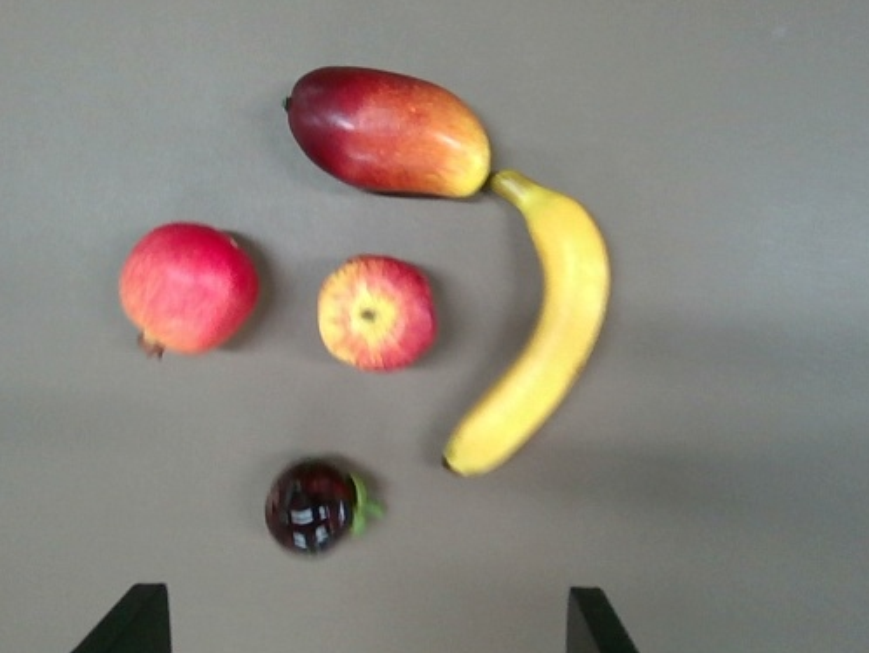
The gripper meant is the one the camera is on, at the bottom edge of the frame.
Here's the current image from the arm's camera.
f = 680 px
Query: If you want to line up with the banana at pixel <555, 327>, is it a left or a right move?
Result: Right
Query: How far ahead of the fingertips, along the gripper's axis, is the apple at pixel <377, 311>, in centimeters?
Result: About 22.4 cm
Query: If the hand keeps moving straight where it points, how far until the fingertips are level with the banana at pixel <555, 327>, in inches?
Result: About 9.6 in
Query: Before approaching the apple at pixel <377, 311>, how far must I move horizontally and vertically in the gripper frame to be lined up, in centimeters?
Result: Left by 0.8 cm, up by 7.4 cm
